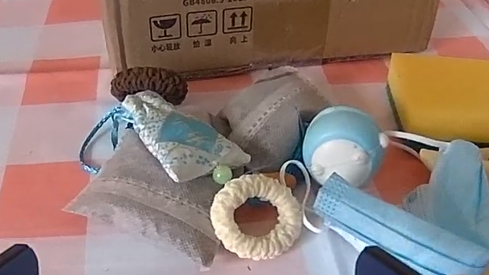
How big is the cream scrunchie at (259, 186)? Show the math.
Real size: about 4.4 cm
Edges: (231, 179), (280, 254)
Size in the image = sqrt((280 - 231)^2 + (254 - 179)^2) = 90 px
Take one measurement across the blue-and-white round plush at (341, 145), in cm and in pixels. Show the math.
Real size: about 4.5 cm
Edges: (303, 142), (385, 149)
Size in the image = sqrt((385 - 303)^2 + (149 - 142)^2) = 82 px
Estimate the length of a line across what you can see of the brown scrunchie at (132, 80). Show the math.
Real size: about 4.7 cm
Edges: (111, 82), (187, 87)
Size in the image = sqrt((187 - 111)^2 + (87 - 82)^2) = 76 px
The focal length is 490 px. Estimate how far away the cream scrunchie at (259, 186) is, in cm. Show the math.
Distance from the camera = focal length * real size / size in the image = 490 * 4.4 / 90 = 24.0 cm
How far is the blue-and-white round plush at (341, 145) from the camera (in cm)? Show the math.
Distance from the camera = focal length * real size / size in the image = 490 * 4.5 / 82 = 26.9 cm
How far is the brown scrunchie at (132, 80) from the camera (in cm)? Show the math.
Distance from the camera = focal length * real size / size in the image = 490 * 4.7 / 76 = 30.3 cm
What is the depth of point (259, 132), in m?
0.27
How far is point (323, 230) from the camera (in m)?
0.25
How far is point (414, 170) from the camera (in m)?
0.28
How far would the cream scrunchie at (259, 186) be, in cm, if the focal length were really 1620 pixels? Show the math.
Distance from the camera = focal length * real size / size in the image = 1620 * 4.4 / 90 = 79.2 cm
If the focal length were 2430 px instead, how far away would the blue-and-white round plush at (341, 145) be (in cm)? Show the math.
Distance from the camera = focal length * real size / size in the image = 2430 * 4.5 / 82 = 133.4 cm
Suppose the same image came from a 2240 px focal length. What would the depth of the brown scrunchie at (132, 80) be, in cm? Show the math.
Distance from the camera = focal length * real size / size in the image = 2240 * 4.7 / 76 = 138.5 cm
